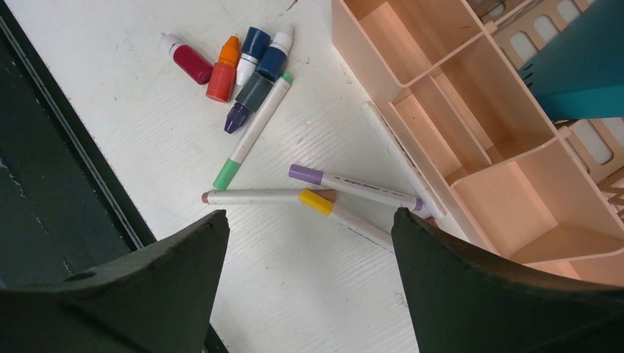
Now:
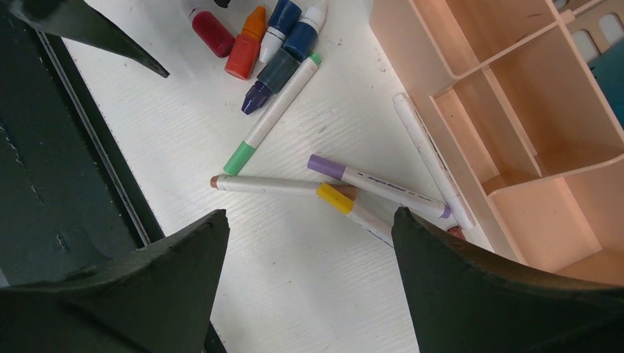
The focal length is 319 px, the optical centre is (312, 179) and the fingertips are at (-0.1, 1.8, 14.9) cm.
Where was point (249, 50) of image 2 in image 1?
[226, 76]
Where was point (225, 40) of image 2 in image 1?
[204, 69]
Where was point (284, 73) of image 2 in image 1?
[260, 93]
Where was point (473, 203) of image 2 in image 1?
[442, 194]
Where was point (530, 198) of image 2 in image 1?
[489, 183]
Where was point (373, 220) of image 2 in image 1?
[352, 218]
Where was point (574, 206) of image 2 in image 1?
[529, 187]
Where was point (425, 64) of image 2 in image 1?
[380, 76]
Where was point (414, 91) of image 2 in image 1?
[377, 99]
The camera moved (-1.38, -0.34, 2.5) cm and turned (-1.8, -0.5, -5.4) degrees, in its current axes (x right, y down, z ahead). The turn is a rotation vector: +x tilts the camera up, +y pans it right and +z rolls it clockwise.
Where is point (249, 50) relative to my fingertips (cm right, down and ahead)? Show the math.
Same point in image 1: (226, 76)
Lens distortion: small
Without the rotation = (226, 76) rotated by (1.8, 0.5, 5.4) degrees = (239, 57)
Parallax in x = 239 − 249 = -10 px
Pixels from centre = 239 − 312 = -73 px
Depth = (focal length × move right − pixels from centre × move ahead) / parallax = (319 × (-1.38) − (-73) × 2.5) / (-10) = (-440.22 − (-182.5)) / (-10) = -257.72 / (-10) = 25.8 cm
Right of the camera = (x − centre x) × depth / focal length = (249 − 312) × 25.8 / 319 = -5.1 cm
Down from the camera = (y − centre y) × depth / focal length = (50 − 179) × 25.8 / 319 = -10.4 cm
Offset = (right, down, depth) − fingertips = (-5.1, -10.4, 25.8) − (-0.1, 1.8, 14.9) = (-5.0, -12.2, 10.9) cm
Would closing now pinch that exact spot? no
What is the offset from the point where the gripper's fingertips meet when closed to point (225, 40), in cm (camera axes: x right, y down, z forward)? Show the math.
Same point in image 1: (204, 69)
Lens distortion: small
Without the rotation = (204, 69) rotated by (1.8, 0.5, 5.4) degrees = (217, 48)
Parallax in x = 217 − 225 = -8 px, too small to triangulate
Depth by eye ≈ 25.4 cm
Right of the camera = (x − centre x) × depth / focal length = (225 − 312) × 25.4 / 319 = -6.9 cm
Down from the camera = (y − centre y) × depth / focal length = (40 − 179) × 25.4 / 319 = -11.1 cm
Offset = (right, down, depth) − fingertips = (-6.9, -11.1, 25.4) − (-0.1, 1.8, 14.9) = (-6.8, -12.9, 10.5) cm
Would closing now pinch that exact spot? no
